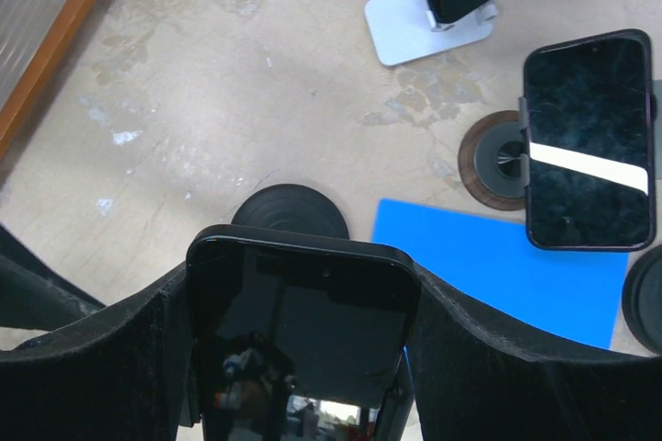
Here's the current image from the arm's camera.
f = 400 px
- Give an estimate of the overall length of the phone at <587, 103>.
(1) 259 millimeters
(2) 148 millimeters
- 2
- Which sits closer to the camera, the blue sheet at <555, 288> or the phone at <587, 103>, in this frame?
(1) the phone
(2) the blue sheet
- 1
